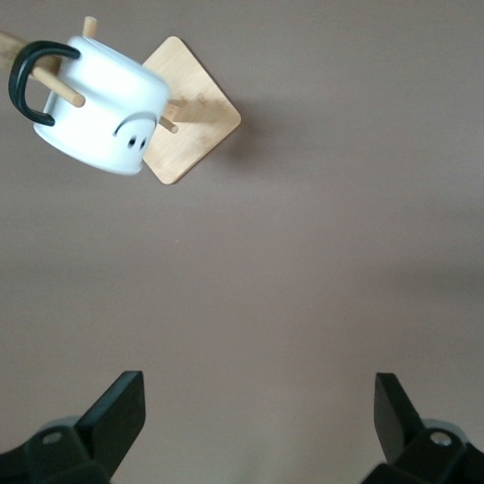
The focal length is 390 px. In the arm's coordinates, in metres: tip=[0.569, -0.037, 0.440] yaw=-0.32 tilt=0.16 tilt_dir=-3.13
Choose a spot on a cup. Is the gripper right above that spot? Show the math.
Cup: pixel (100, 106)
Going straight down, the gripper lands at: (322, 245)
Error right in the image ≈ -0.160 m
Error up in the image ≈ 0.155 m
Image right, in the arm's axes = (cos(yaw), sin(yaw)) = (cos(-0.32), sin(-0.32)) = (0.949, -0.315)
Image up, in the arm's axes = (-sin(yaw), cos(yaw)) = (0.315, 0.949)
Move = error right · image right + error up · image up = -0.160 · (0.949, -0.315) + 0.155 · (0.315, 0.949) = (-0.103, 0.197) m
Target = tip + move = (0.569, -0.037) + (-0.103, 0.197) = (0.466, 0.160) m
Length of the move = √((-0.103)² + 0.197²) = 0.222 m
Lined up (within 0.02 m)? 0.222 ≥ 0.02, so no
